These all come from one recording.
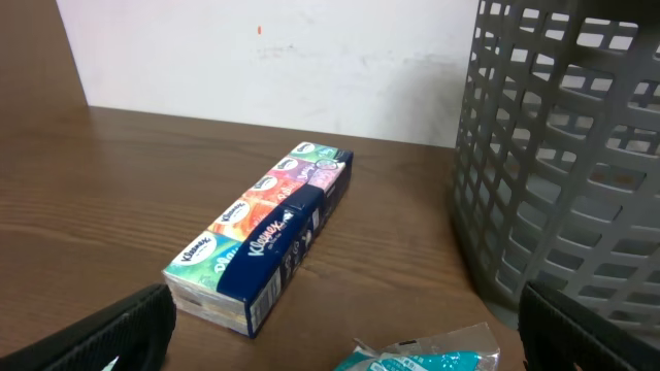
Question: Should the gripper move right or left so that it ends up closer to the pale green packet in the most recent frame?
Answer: right

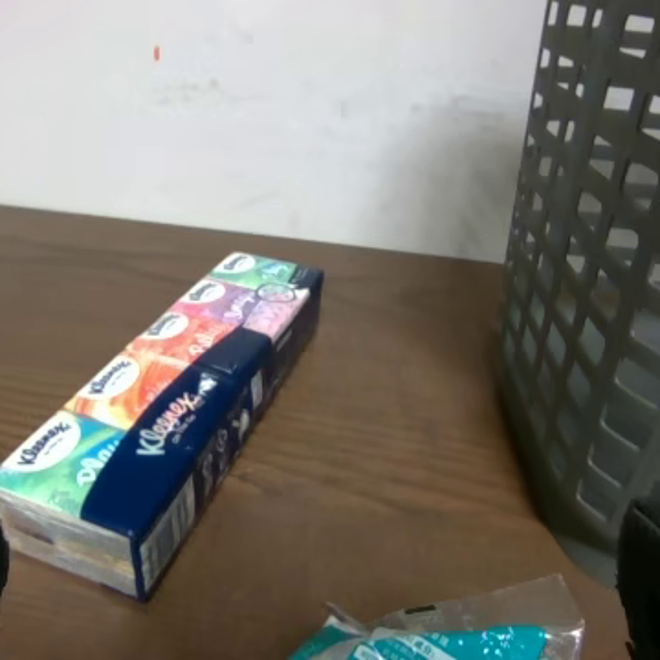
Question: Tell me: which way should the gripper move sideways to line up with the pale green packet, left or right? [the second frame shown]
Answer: right

